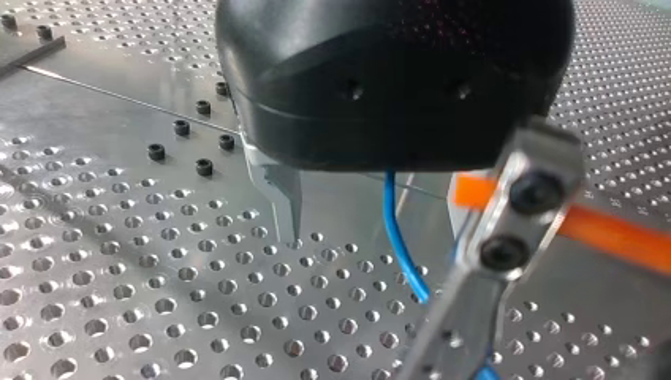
Input: Depth reading at the surface at (592, 79)?
A. 20.4in B. 67.4in C. 11.2in D. 37.1in
Output: A.
Input: In this picture, how far from the camera is the surface at (102, 114)?
A. 6.2in B. 17.2in C. 8.7in D. 12.2in
Output: D.
Input: is the surface at (318, 189) more distant from the lens than the surface at (610, 203)
A. No B. Yes
Output: A.
Input: does the surface at (67, 64) sit further than 7in away from the lens
A. Yes B. No
Output: A.
Input: Distance of the surface at (65, 54) from the lens?
A. 14.1in B. 28.1in C. 56.0in
Output: A.
Input: Estimate how far from the lens the surface at (38, 167) is.
A. 6.0in B. 18.4in C. 10.5in D. 32.3in
Output: C.
